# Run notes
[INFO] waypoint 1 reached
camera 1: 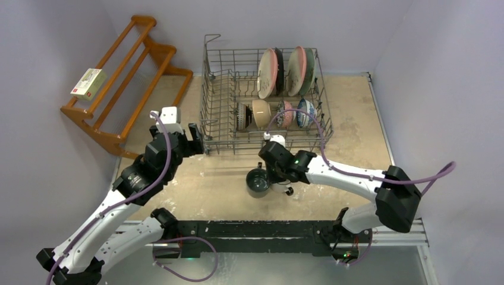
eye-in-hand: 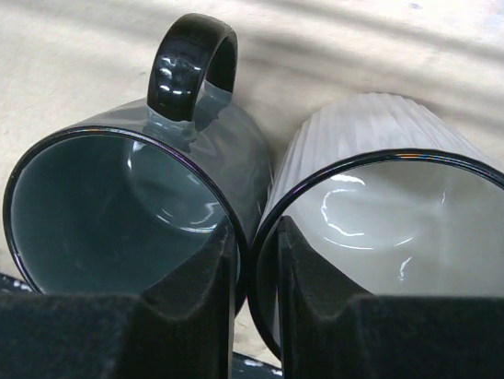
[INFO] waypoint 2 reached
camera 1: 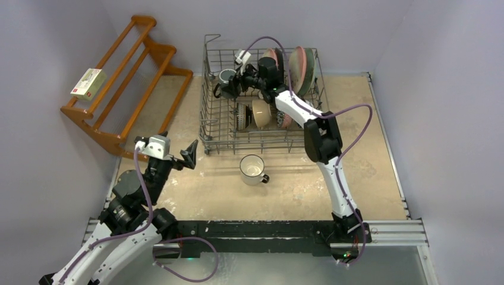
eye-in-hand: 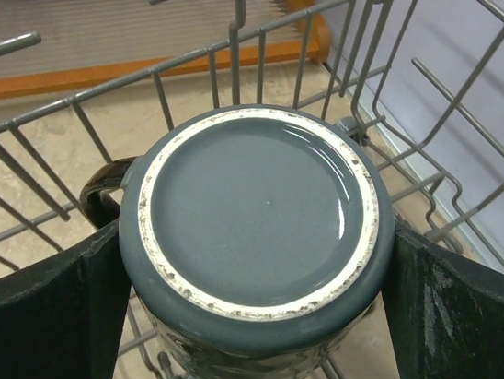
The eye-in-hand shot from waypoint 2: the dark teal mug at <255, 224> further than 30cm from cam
No.
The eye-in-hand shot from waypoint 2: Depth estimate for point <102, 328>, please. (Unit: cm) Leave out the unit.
11
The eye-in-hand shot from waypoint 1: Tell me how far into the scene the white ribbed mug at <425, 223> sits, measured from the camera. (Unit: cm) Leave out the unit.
20
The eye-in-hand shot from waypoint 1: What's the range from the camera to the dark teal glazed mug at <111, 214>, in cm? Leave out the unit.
18
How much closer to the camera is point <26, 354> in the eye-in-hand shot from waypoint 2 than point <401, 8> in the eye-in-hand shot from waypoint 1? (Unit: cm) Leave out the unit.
9
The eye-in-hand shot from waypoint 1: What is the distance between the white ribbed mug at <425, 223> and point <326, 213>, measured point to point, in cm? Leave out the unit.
5
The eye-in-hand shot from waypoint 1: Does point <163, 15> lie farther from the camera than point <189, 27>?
Yes.
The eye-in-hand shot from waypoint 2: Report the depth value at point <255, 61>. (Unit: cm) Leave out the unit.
39
